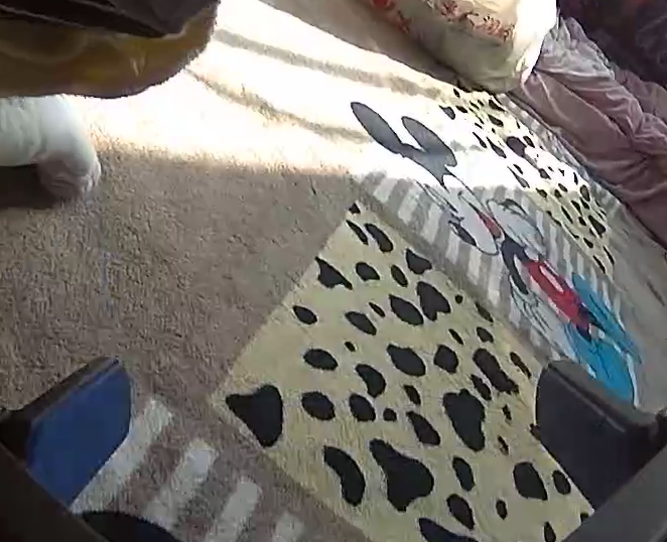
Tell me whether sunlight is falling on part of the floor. Yes, a bright patch of sunlight falls on part of the floor.
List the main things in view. Patterned carpet, two gripper jaws, pinkish crumpled fabric, pale floral-patterned bundle, white-covered foot
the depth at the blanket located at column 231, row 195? 433 millimeters
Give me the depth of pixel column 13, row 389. 253 millimeters
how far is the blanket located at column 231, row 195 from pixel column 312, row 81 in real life 247 millimeters
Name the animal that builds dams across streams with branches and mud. The beaver
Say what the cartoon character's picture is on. The cartoon character is on the patterned carpet.
